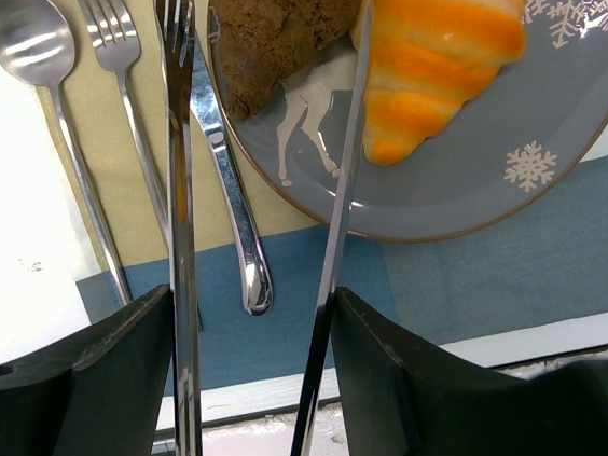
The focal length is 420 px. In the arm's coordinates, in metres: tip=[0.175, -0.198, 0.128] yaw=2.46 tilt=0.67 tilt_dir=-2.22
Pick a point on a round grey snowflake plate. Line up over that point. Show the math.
Round grey snowflake plate: at (489, 187)
Where the gripper would land: (267, 234)
Gap right in the image ≈ 0.125 m
Gap up in the image ≈ 0.032 m
Image right, in the arm's axes = (cos(yaw), sin(yaw)) = (cos(2.46), sin(2.46)) = (-0.777, 0.630)
Image up, in the arm's axes = (-sin(yaw), cos(yaw)) = (-0.630, -0.777)
Move = gap right · image right + gap up · image up = 0.125 · (-0.777, 0.630) + 0.032 · (-0.630, -0.777) = (-0.117, 0.054) m
Goal = tip + move = (0.175, -0.198) + (-0.117, 0.054) = (0.058, -0.144) m
Distance to move = √((-0.117)² + 0.054²) = 0.129 m
Already lined up (within 0.02 m)? 0.129 ≥ 0.02, so no
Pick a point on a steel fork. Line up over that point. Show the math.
Steel fork: at (112, 23)
Where the gripper would land: (267, 234)
Gap right in the image ≈ -0.086 m
Gap up in the image ≈ 0.121 m
Image right, in the arm's axes = (cos(yaw), sin(yaw)) = (cos(2.46), sin(2.46)) = (-0.777, 0.630)
Image up, in the arm's axes = (-sin(yaw), cos(yaw)) = (-0.630, -0.777)
Move = gap right · image right + gap up · image up = -0.086 · (-0.777, 0.630) + 0.121 · (-0.630, -0.777) = (-0.009, -0.148) m
Goal = tip + move = (0.175, -0.198) + (-0.009, -0.148) = (0.166, -0.346) m
Distance to move = √((-0.009)² + (-0.148)²) = 0.148 m
Already lined up (within 0.02 m)? 0.148 ≥ 0.02, so no
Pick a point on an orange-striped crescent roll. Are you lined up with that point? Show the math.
Orange-striped crescent roll: at (434, 56)
Where the gripper would land: (267, 234)
Gap right in the image ≈ 0.076 m
Gap up in the image ≈ 0.092 m
Image right, in the arm's axes = (cos(yaw), sin(yaw)) = (cos(2.46), sin(2.46)) = (-0.777, 0.630)
Image up, in the arm's axes = (-sin(yaw), cos(yaw)) = (-0.630, -0.777)
Move = gap right · image right + gap up · image up = 0.076 · (-0.777, 0.630) + 0.092 · (-0.630, -0.777) = (-0.117, -0.024) m
Goal = tip + move = (0.175, -0.198) + (-0.117, -0.024) = (0.058, -0.222) m
Distance to move = √((-0.117)² + (-0.024)²) = 0.119 m
Lined up (within 0.02 m)? 0.119 ≥ 0.02, so no
